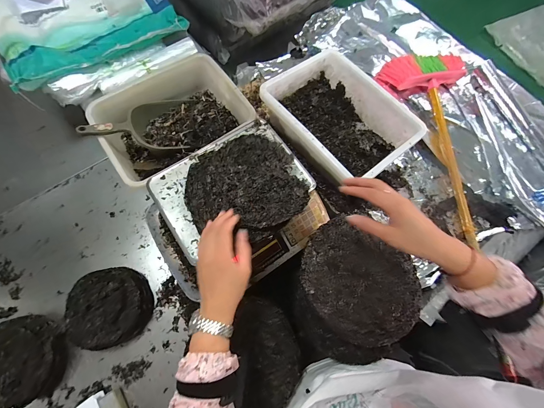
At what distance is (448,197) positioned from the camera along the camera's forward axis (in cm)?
71.0

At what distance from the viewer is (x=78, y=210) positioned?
0.847 m

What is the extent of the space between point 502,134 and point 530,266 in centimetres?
43.1

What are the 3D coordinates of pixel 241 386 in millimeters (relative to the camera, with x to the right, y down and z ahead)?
(-46, 275, 377)

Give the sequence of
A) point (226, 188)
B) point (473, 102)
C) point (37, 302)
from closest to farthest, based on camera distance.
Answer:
point (226, 188)
point (37, 302)
point (473, 102)

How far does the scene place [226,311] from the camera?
0.359 meters

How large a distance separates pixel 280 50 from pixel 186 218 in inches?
38.72

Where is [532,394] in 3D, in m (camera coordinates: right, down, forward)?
(0.246, 0.181, 0.238)

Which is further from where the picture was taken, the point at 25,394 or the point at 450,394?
the point at 25,394

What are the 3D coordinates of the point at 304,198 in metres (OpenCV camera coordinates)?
(0.065, -0.010, 0.501)

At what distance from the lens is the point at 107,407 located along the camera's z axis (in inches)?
25.22

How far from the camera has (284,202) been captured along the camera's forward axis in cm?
49.1

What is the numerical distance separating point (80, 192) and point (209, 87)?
57.5cm

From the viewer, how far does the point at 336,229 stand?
47.1cm

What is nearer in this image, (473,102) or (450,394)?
(450,394)

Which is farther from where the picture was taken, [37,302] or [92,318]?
[37,302]

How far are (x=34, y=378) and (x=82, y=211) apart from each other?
468 mm

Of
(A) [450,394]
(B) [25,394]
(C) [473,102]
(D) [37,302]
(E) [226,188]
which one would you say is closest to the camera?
(A) [450,394]

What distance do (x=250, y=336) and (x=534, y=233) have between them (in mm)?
829

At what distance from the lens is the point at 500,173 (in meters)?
0.742

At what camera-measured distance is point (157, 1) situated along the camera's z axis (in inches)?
35.69

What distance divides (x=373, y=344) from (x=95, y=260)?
32.19 inches

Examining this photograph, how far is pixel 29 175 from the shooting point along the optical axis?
0.894 m
